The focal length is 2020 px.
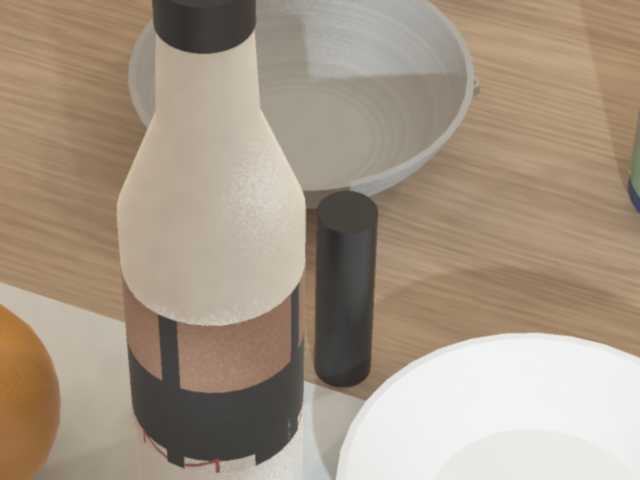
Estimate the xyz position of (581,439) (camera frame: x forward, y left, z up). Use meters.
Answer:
(0.750, -0.097, -0.074)

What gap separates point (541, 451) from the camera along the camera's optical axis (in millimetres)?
745

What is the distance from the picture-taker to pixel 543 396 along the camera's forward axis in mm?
756

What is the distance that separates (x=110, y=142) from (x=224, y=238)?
0.26 meters

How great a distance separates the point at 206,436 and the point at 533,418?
0.461ft

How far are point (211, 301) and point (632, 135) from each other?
30.4 cm

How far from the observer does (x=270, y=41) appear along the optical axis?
2.923 feet

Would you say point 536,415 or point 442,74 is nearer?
point 536,415

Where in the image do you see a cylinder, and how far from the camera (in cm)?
(344, 287), 73.1 cm

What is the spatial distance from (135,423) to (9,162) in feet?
0.64

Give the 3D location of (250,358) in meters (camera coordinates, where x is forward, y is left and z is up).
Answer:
(0.653, 0.022, -0.038)

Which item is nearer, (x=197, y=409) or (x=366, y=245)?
(x=197, y=409)

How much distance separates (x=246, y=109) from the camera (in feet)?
1.97

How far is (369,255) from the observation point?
0.72 meters

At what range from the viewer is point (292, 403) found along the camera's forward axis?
0.69 m

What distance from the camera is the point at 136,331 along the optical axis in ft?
2.16

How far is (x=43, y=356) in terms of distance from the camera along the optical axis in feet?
2.32

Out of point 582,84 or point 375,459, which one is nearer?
point 375,459
